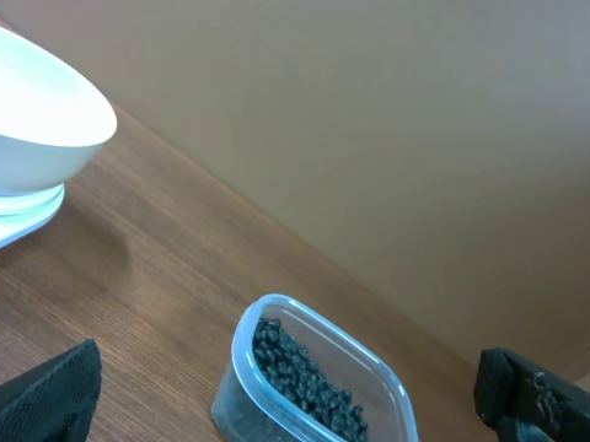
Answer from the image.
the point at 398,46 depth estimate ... 20.9 inches
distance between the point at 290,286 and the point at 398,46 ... 13.8 inches
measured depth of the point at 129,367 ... 11.1 inches
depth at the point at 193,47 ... 22.3 inches
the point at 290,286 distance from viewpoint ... 20.0 inches
